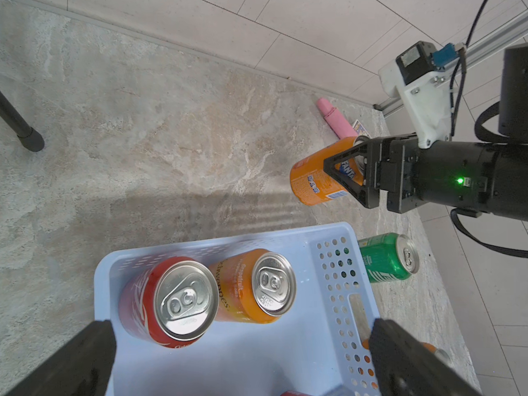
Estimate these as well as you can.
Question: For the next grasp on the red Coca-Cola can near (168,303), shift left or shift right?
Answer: left

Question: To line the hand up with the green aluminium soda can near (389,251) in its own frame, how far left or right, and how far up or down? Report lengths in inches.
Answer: right by 8.0 in, down by 7.1 in

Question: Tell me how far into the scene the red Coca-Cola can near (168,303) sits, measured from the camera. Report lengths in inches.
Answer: 8.0 in

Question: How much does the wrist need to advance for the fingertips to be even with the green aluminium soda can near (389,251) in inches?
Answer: 9.3 in

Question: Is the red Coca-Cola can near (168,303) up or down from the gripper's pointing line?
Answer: down

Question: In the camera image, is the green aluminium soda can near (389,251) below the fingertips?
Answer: no

